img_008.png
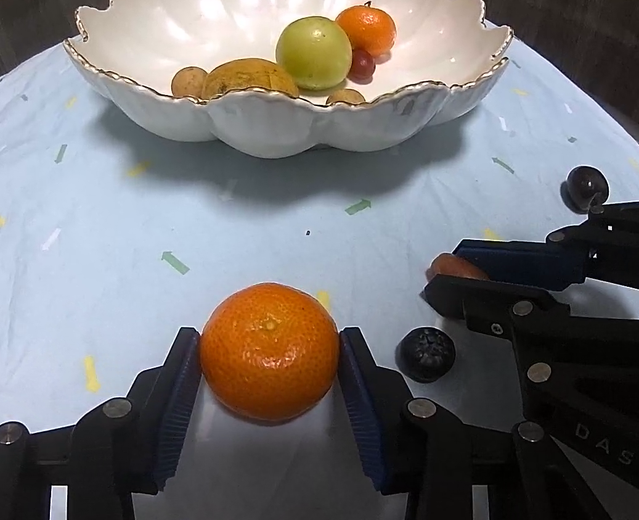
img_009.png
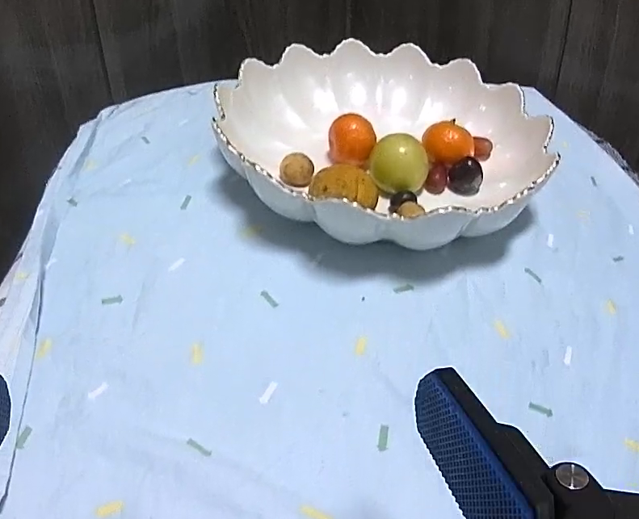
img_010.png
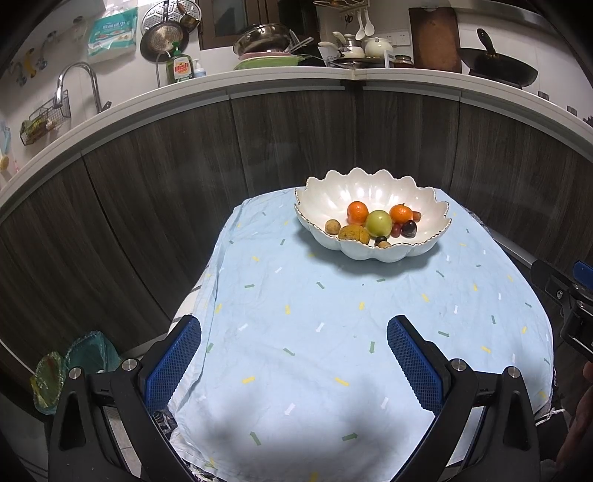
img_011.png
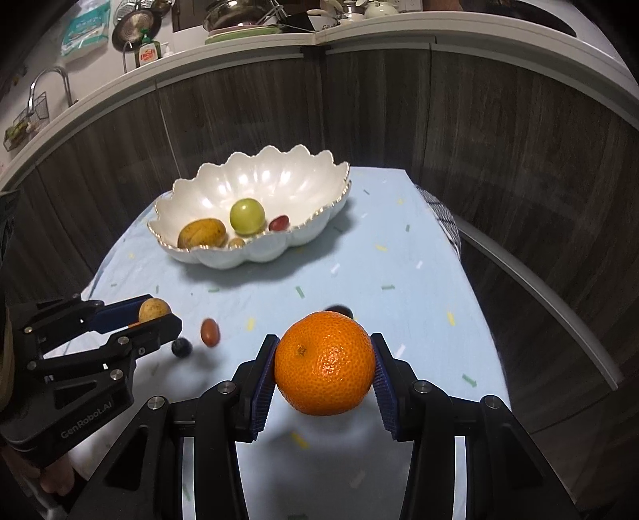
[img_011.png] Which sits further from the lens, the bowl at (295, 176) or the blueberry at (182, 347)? The more distant is the bowl.
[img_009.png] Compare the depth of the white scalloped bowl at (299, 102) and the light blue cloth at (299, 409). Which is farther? That would be the white scalloped bowl.
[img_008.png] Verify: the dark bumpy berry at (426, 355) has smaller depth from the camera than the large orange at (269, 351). no
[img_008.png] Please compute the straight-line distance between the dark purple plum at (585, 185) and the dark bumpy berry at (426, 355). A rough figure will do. approx 15 centimetres
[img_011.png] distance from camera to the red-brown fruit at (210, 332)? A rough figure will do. The depth is 21 centimetres.
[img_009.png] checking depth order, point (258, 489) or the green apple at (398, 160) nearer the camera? Point (258, 489) is closer to the camera.
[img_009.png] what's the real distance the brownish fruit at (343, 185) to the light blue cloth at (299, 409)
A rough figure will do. Approximately 15 centimetres.
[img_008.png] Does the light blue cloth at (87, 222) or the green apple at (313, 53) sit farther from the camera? It's the green apple.
